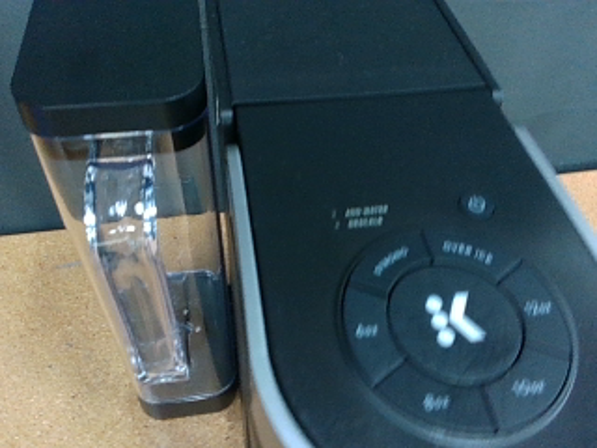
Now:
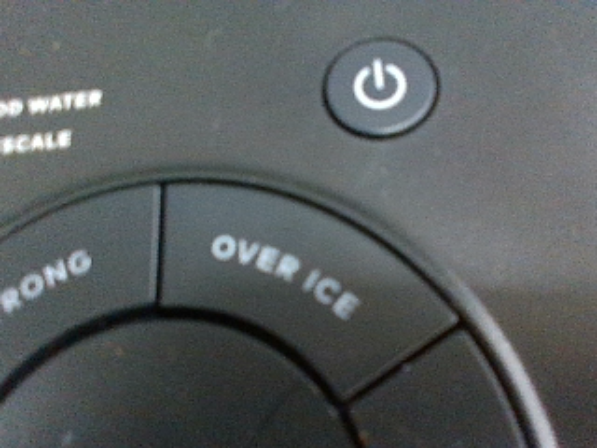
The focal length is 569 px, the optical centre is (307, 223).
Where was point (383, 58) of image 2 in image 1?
[475, 197]
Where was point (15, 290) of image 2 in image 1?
[386, 259]
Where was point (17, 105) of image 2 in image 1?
[359, 209]
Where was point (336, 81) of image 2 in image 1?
[463, 203]
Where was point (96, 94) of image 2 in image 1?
[386, 205]
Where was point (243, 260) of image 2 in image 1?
[453, 251]
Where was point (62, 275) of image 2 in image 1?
[399, 254]
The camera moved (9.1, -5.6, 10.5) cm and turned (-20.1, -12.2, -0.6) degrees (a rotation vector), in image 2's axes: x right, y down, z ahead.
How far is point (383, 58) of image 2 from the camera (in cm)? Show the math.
Same point in image 1: (475, 197)
Lens distortion: small
With the camera's turn undone = (475, 197) rotated by (20.1, 12.2, 0.6) degrees = (643, -27)
Parallax in x = 643 - 383 = 260 px
Pixels from centre = 643 - 307 = 336 px
Depth = (focal length × move right - pixels from centre × move ahead) / parallax = (569 × 9.1 - 336 × 10.5) / 260 = (5177.9 - 3528) / 260 = 1649.9 / 260 = 6.3 cm
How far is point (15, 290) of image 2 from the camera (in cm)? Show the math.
Same point in image 1: (386, 259)
Lens distortion: small
With the camera's turn undone = (386, 259) rotated by (20.1, 12.2, 0.6) degrees = (523, 52)
Parallax in x = 523 - 15 = 508 px
Pixels from centre = 523 - 307 = 216 px
Depth = (focal length × move right - pixels from centre × move ahead) / parallax = (569 × 9.1 - 216 × 10.5) / 508 = (5177.9 - 2268) / 508 = 2909.9 / 508 = 5.7 cm
